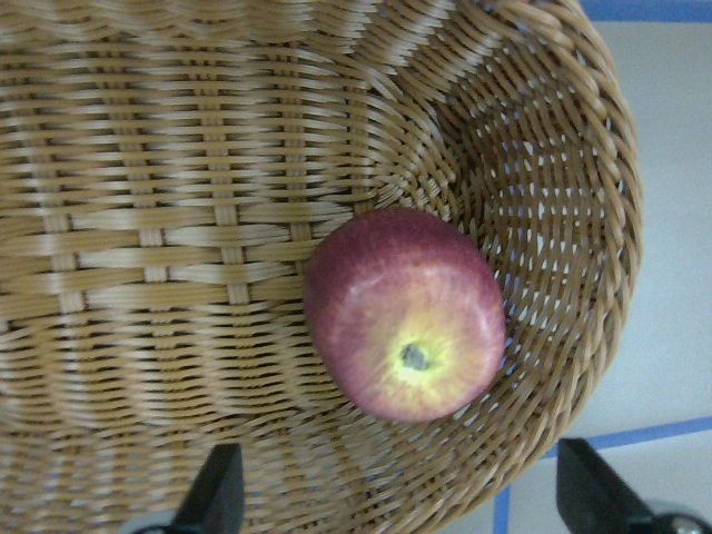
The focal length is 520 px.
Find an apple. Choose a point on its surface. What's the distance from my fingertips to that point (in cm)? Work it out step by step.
Where the fingertips would meet: at (396, 453), depth: about 16.0 cm
Apple: at (404, 310), depth: about 17.4 cm
Forward = object depth - fingertip depth = 17.4 - 16.0 = 1.4 cm
Right of the fingertips: about 0.4 cm
Down from the fingertips: about -4.3 cm
Distance = sqrt(forward^2 + right^2 + down^2) = sqrt(1.4^2 + 0.4^2 + (-4.3)^2) = 4.5 cm
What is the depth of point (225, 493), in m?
0.127
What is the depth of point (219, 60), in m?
0.204
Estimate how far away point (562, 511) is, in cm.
14.2
